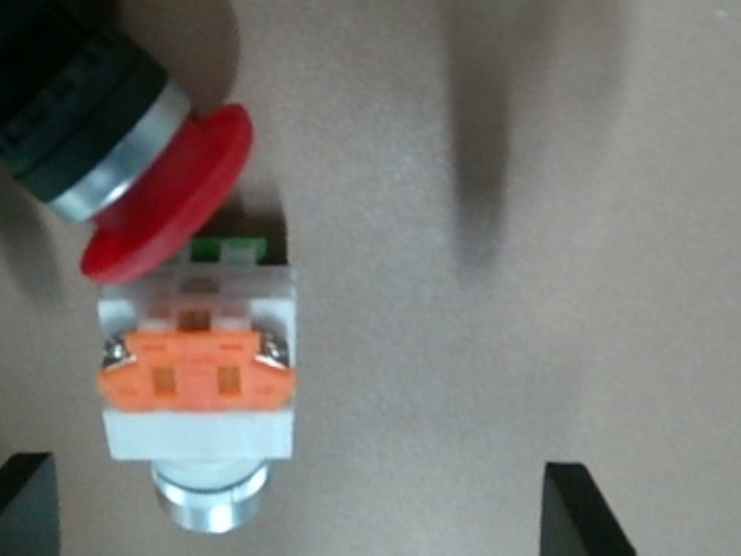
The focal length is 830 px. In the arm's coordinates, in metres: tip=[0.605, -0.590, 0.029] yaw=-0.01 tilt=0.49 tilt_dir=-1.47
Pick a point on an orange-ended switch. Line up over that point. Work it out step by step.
Orange-ended switch: at (182, 371)
Spot straight below the gripper: (297, 385)
Gap right in the picture ≈ -0.019 m
Gap up in the picture ≈ 0.035 m
Picture right, in the arm's axes = (cos(yaw), sin(yaw)) = (cos(-0.01), sin(-0.01)) = (1.000, -0.010)
Picture up, in the arm's axes = (-sin(yaw), cos(yaw)) = (0.010, 1.000)
Move = gap right × picture right + gap up × picture up = -0.019 × (1.000, -0.010) + 0.035 × (0.010, 1.000) = (-0.019, 0.035) m
Target = tip + move = (0.605, -0.590) + (-0.019, 0.035) = (0.586, -0.555) m
Length of the move = √((-0.019)² + 0.035²) = 0.040 m
Lined up to begin with (within 0.02 m)? 0.040 ≥ 0.02, so no
